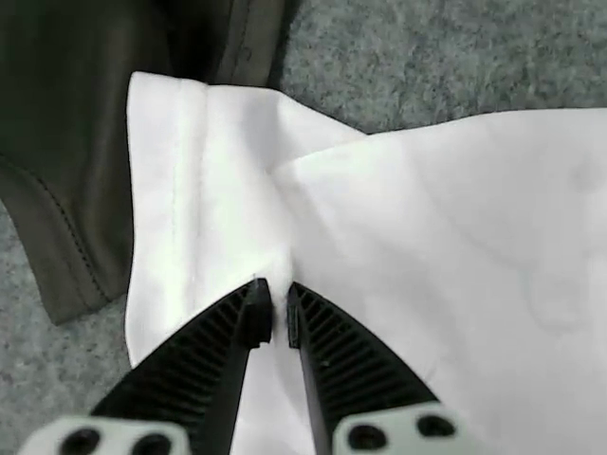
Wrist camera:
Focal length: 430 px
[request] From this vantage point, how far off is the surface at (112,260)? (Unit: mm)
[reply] 145
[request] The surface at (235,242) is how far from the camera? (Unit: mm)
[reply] 136
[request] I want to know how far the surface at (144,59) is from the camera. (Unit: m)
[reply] 0.152
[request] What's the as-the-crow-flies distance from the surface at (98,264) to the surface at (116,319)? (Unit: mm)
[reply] 19
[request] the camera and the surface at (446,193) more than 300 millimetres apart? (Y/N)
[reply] N
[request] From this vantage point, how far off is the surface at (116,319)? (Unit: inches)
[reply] 5.7
